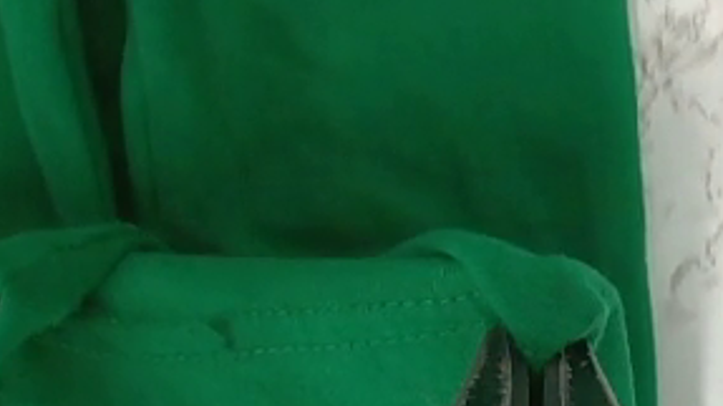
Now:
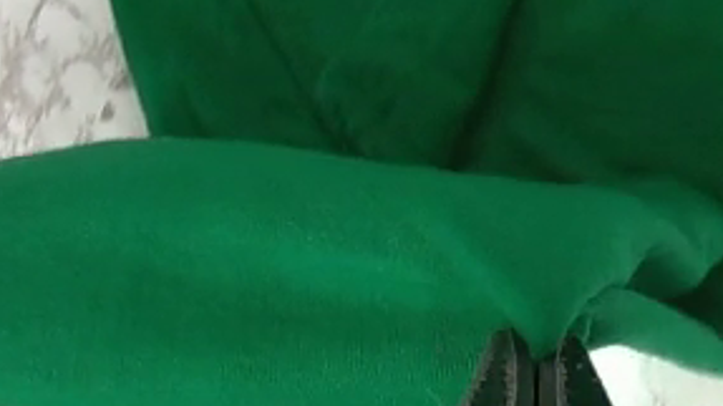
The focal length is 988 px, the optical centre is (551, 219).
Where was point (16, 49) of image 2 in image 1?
out of view
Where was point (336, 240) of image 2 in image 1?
out of view
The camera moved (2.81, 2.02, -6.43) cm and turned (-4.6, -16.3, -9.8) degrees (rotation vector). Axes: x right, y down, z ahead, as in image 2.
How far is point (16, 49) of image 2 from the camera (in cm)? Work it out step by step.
Match in image 1: out of view, so can't triangulate
Depth: about 36.9 cm
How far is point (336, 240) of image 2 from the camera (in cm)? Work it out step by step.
Match in image 1: out of view, so can't triangulate
Depth: about 16.3 cm
